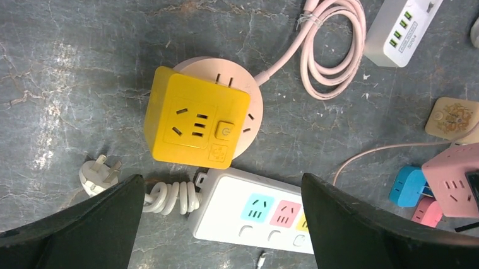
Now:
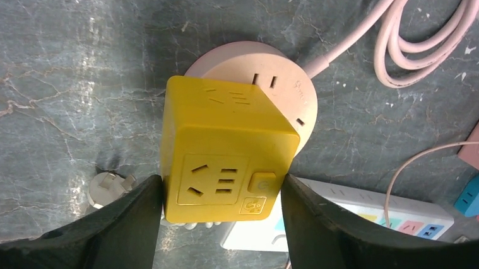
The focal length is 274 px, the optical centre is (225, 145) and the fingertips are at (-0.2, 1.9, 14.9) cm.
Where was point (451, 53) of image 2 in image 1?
[354, 77]
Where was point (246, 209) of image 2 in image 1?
[213, 155]
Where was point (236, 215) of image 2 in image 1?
[206, 161]
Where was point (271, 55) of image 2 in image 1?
[229, 61]
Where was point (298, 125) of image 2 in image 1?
[249, 118]
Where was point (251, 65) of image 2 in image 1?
[215, 67]
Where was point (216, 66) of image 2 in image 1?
[191, 64]
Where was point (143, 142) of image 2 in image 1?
[130, 134]
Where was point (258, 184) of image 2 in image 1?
[222, 131]
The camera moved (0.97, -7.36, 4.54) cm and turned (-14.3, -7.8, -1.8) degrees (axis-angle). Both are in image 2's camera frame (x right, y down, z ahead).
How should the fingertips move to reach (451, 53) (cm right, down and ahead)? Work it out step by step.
Same point in image 1: (354, 77)
Lens distortion: small
Corrected for the turn = (354, 77) rotated by (14.3, 7.8, 1.8) degrees = (424, -6)
Parallax in y = -6 - 53 = -59 px
Pixels from centre = -6 - 145 = -151 px
Depth = (focal length × move down - pixels from centre × move ahead) / parallax = (274 × (-7.36) - (-151) × 4.54) / (-59) = (-2016.64 - (-685.54)) / (-59) = -1331.1 / (-59) = 22.6 cm
Right of the camera ≈ 19.0 cm
Down from the camera ≈ -7.7 cm
Offset = (right, down, depth) - fingertips = (19.0, -7.7, 22.6) - (-0.2, 1.9, 14.9) = (19.2, -9.6, 7.7) cm
Between the fingers? no
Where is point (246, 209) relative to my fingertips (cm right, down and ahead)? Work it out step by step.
Same point in image 1: (213, 155)
Lens distortion: small
Corrected for the turn = (213, 155) rotated by (14.3, 7.8, 1.8) degrees = (252, 86)
Parallax in y = 86 - 209 = -123 px
Pixels from centre = 86 - 145 = -59 px
Depth = (focal length × move down - pixels from centre × move ahead) / parallax = (274 × (-7.36) - (-59) × 4.54) / (-123) = (-2016.64 - (-267.86)) / (-123) = -1748.78 / (-123) = 14.2 cm
Right of the camera = (x - centre x) × depth / focal length = (246 - 225) × 14.2 / 274 = 1.1 cm
Down from the camera = (y - centre y) × depth / focal length = (209 - 145) × 14.2 / 274 = 3.3 cm
Offset = (right, down, depth) - fingertips = (1.1, 3.3, 14.2) - (-0.2, 1.9, 14.9) = (1.3, 1.4, -0.7) cm
Between the fingers? yes
